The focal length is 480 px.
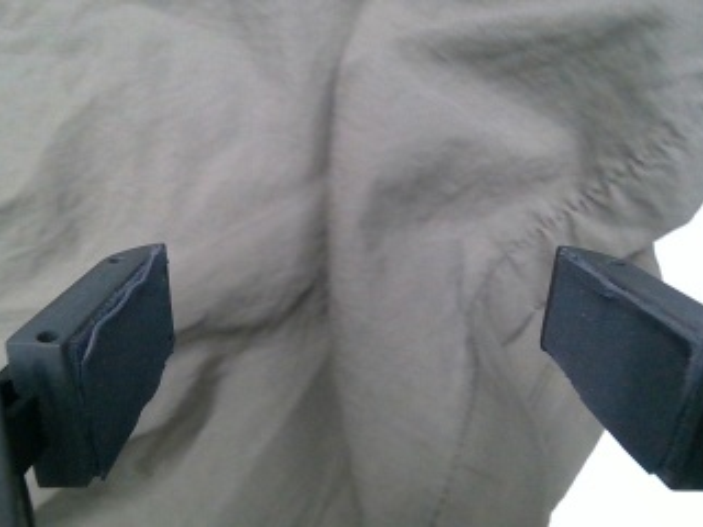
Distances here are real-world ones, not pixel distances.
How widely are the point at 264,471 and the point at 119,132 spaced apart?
13.8 centimetres

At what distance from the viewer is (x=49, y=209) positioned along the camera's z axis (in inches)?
6.67

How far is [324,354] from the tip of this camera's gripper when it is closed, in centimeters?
4.0

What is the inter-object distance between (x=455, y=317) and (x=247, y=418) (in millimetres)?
67

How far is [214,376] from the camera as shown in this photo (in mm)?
144

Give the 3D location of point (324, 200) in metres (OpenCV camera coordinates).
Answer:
(-0.010, -0.022, 0.168)

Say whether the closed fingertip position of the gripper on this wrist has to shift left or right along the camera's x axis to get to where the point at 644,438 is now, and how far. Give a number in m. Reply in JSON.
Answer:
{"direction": "right", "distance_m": 0.042}

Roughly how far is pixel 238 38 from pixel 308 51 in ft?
0.105

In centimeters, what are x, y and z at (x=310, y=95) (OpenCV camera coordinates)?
(-1.6, -6.6, 18.7)

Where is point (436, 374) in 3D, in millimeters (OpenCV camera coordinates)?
(21, 27, 119)

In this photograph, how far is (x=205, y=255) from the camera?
16.1cm

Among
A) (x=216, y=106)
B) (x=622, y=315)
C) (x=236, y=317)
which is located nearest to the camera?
(x=622, y=315)

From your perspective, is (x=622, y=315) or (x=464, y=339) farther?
(x=464, y=339)

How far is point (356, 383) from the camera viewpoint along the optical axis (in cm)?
11.9

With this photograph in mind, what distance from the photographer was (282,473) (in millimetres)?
133

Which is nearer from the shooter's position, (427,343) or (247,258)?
(427,343)

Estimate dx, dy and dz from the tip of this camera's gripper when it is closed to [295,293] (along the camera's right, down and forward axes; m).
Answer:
(-0.021, 0.002, 0.041)

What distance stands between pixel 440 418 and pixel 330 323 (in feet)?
0.144

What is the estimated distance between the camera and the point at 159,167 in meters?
0.176

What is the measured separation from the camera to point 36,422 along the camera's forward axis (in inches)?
2.57

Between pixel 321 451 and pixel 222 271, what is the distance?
0.066 meters

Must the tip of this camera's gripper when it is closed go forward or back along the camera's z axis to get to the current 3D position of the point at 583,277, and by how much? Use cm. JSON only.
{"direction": "back", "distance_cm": 2.6}

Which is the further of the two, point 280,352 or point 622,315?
point 280,352

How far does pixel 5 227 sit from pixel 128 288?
123 mm

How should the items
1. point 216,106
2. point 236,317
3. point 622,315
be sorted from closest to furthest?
point 622,315 → point 236,317 → point 216,106

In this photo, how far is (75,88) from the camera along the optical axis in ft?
0.633

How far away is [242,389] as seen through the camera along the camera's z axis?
0.143m
